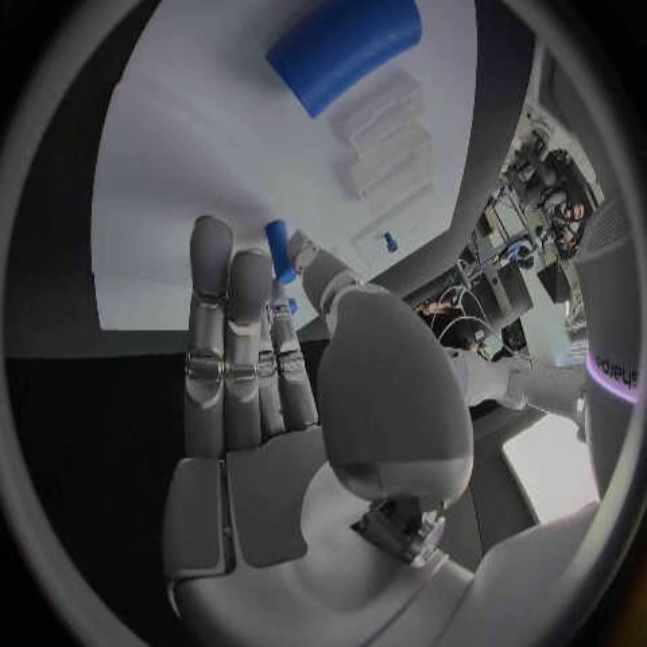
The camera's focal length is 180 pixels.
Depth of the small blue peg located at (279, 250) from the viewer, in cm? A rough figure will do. Its depth is about 12 cm.
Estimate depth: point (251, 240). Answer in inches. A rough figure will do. The camera is 6 in from point (251, 240).
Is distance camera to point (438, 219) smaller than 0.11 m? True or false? False.
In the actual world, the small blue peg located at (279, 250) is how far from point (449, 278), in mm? Just about 1506 mm.
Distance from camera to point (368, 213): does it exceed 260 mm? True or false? False.
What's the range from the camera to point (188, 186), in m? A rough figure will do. The camera is 0.08 m from point (188, 186).
